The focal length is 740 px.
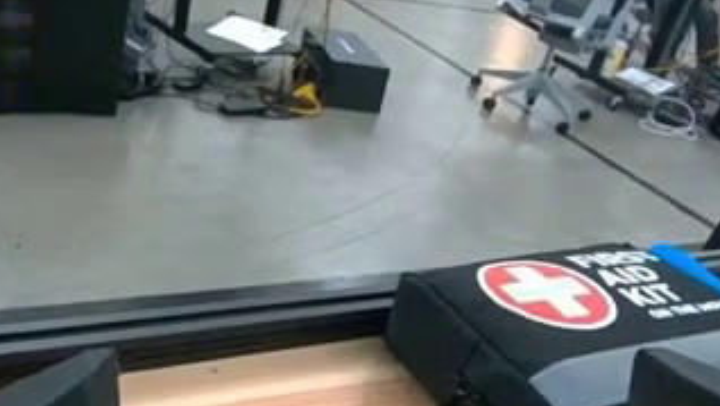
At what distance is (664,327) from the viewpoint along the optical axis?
0.350 metres

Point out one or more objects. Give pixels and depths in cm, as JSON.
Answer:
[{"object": "kit", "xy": [558, 343], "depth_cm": 31.8}]

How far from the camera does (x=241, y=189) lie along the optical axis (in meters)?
2.432

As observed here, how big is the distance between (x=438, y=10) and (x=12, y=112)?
3.357m

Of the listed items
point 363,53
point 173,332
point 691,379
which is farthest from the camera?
point 363,53

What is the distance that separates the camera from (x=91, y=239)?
195.2 cm

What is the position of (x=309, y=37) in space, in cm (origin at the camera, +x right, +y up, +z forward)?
(-23.8, 74.5, 336.8)

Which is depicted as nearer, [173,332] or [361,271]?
[173,332]

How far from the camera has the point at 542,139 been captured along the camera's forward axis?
360.9 centimetres

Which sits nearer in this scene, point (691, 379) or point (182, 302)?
point (691, 379)

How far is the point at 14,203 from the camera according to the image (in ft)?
6.618

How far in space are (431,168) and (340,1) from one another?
2199mm

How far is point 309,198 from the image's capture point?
249.6 centimetres

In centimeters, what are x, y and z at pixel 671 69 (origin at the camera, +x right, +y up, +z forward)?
(192.5, 82.3, 472.7)

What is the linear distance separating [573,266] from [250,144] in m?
2.455

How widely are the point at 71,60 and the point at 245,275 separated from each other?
1171 mm

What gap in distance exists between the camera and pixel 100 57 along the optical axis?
8.651ft

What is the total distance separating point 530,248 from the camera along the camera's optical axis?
100.63 inches
